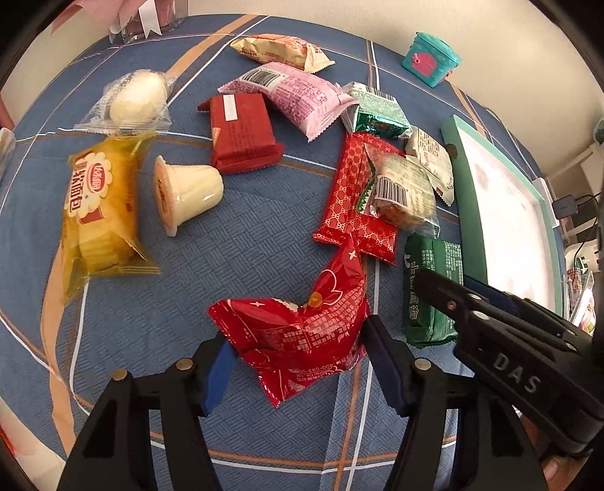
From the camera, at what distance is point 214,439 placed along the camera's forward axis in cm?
10.1

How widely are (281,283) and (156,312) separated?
7.8 cm

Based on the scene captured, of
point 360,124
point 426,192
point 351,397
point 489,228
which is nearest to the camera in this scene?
point 351,397

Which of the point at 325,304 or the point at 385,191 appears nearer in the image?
the point at 325,304

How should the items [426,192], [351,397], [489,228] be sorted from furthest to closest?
[489,228] > [426,192] > [351,397]

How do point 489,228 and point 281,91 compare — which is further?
point 489,228

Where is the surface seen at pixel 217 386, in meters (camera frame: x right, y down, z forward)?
(-0.031, 0.047, 0.073)

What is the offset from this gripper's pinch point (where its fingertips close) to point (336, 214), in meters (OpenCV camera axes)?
(0.022, -0.063, 0.012)

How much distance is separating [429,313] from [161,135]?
0.235m

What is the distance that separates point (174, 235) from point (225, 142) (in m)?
0.066

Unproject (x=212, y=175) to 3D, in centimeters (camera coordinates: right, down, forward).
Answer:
(-5.1, -4.9, 12.2)

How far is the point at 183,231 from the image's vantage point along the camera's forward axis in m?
0.130

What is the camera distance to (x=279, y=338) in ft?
0.290

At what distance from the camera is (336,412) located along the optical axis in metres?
0.120

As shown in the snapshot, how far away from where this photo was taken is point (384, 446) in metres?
0.118

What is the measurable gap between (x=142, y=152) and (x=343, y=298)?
0.516 feet

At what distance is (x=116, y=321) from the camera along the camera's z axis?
106mm

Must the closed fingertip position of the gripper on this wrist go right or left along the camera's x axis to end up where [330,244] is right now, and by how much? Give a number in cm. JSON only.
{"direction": "right", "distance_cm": 1.9}

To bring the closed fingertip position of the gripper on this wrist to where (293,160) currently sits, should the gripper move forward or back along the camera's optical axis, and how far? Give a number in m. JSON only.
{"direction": "forward", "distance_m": 0.029}

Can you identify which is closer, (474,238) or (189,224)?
(189,224)

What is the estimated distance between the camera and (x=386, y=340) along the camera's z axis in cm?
8.7

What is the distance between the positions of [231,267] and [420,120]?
26.2cm

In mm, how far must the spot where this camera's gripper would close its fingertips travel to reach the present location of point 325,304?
38

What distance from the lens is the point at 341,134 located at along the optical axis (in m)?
0.177

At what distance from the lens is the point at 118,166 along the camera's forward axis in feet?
0.309

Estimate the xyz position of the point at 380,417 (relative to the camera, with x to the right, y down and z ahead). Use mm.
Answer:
(54, 108, 125)

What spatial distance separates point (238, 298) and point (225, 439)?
3.53 inches
